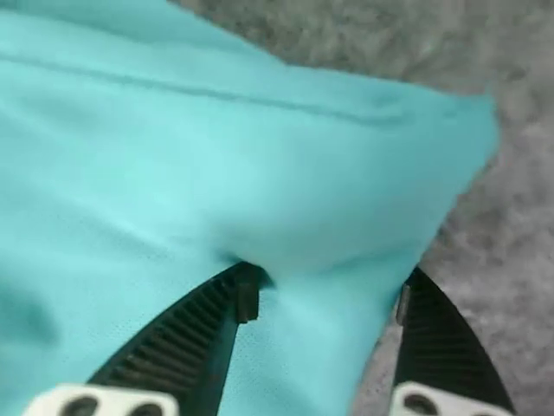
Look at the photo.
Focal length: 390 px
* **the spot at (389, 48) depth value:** 83 mm
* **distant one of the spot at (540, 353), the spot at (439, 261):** the spot at (540, 353)
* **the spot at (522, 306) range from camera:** 129 mm
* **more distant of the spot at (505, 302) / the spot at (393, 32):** the spot at (505, 302)
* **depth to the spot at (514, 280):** 122 mm
